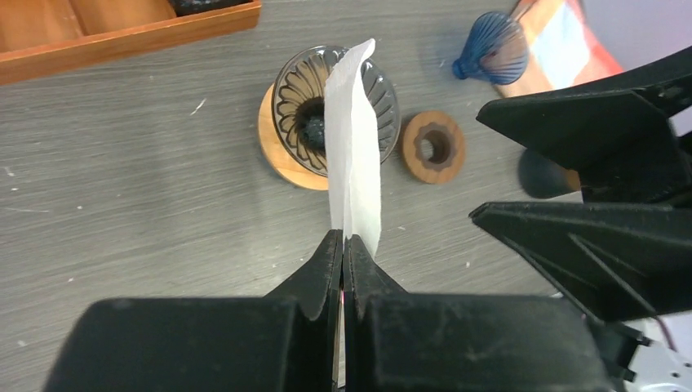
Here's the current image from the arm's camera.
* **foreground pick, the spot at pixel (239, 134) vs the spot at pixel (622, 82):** The spot at pixel (622, 82).
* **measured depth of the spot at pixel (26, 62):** 32cm.
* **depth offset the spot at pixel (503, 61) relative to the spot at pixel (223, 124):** 6cm.
